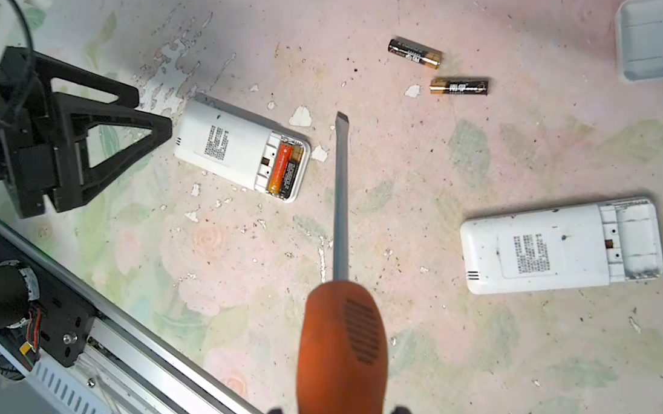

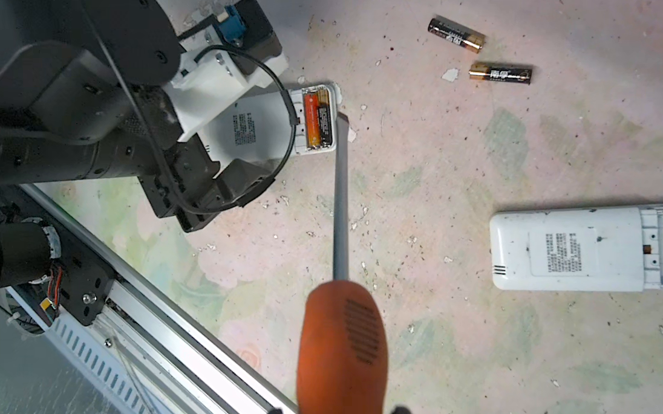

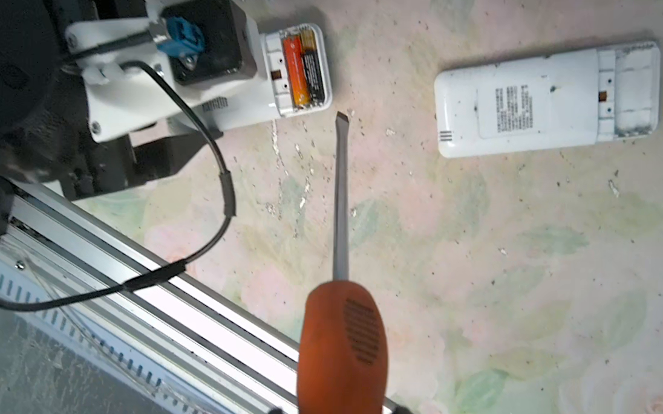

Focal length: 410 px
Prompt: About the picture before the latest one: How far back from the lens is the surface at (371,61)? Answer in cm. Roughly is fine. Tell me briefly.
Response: The surface at (371,61) sits 34 centimeters from the camera.

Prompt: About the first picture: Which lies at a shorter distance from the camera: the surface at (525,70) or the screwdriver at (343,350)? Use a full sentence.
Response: Of the surface at (525,70) and the screwdriver at (343,350), the one in front from the camera's view is the screwdriver at (343,350).

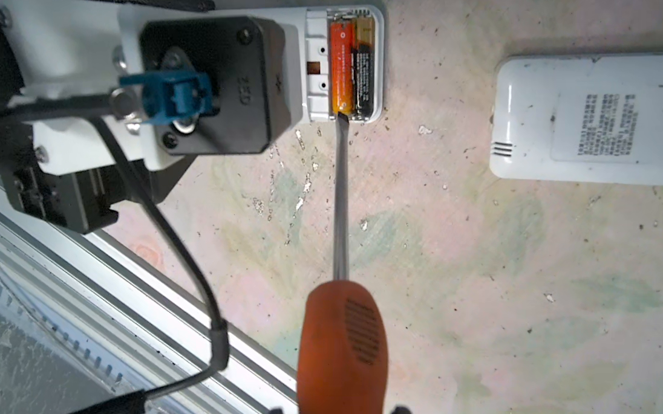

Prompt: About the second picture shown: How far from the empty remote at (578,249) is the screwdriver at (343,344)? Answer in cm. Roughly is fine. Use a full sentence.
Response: A string stretched from the screwdriver at (343,344) to the empty remote at (578,249) would measure 25 centimeters.

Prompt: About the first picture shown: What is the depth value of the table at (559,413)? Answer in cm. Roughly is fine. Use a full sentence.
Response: Judging by eye, the table at (559,413) is 31 centimeters from the camera.

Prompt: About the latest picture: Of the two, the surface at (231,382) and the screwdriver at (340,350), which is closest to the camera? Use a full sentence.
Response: Looking at the surface at (231,382) and the screwdriver at (340,350), what sits nearer the lens is the screwdriver at (340,350).

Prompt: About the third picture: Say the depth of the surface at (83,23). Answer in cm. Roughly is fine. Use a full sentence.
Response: Seen from the camera, the surface at (83,23) lies at a depth of 19 centimeters.

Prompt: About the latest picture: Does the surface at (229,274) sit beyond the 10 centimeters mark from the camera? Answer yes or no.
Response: yes

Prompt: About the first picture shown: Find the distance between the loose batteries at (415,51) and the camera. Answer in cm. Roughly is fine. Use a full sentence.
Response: The loose batteries at (415,51) lie at roughly 33 centimeters from the camera.

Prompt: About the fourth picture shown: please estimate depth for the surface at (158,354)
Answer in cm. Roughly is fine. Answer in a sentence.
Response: The distance from the camera to the surface at (158,354) comes out to 32 centimeters.

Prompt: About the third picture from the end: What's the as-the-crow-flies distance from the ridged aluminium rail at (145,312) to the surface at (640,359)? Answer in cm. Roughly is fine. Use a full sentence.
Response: The straight-line distance between the ridged aluminium rail at (145,312) and the surface at (640,359) is 44 centimeters.

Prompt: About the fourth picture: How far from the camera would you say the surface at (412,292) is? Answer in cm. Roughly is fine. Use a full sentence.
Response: Seen from the camera, the surface at (412,292) lies at a depth of 25 centimeters.

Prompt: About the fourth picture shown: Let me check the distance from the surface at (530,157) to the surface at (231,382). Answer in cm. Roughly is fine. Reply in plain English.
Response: Straight-line distance, the surface at (530,157) to the surface at (231,382): 26 centimeters.

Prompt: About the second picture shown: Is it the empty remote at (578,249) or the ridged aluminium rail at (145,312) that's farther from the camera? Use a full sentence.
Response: Looking at the empty remote at (578,249) and the ridged aluminium rail at (145,312), the one further back is the ridged aluminium rail.

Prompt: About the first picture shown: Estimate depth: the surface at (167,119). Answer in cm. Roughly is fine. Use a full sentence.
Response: From the lens, the surface at (167,119) is about 30 centimeters away.

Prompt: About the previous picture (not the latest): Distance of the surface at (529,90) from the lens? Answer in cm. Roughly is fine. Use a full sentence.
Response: The z-distance from the camera to the surface at (529,90) is 25 centimeters.

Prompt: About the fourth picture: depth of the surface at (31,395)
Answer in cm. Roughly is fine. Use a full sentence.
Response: The picture puts the surface at (31,395) at a depth of 38 centimeters.

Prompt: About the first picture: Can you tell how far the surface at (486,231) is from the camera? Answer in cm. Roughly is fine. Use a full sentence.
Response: The estimated depth of the surface at (486,231) from the camera is 31 centimeters.

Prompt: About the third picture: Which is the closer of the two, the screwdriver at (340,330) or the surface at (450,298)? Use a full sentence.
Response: For the screwdriver at (340,330) versus the surface at (450,298), closer to the camera is the screwdriver at (340,330).

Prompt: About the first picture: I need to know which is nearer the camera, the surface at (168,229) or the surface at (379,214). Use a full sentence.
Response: Of the surface at (168,229) and the surface at (379,214), the one in front from the camera's view is the surface at (379,214).

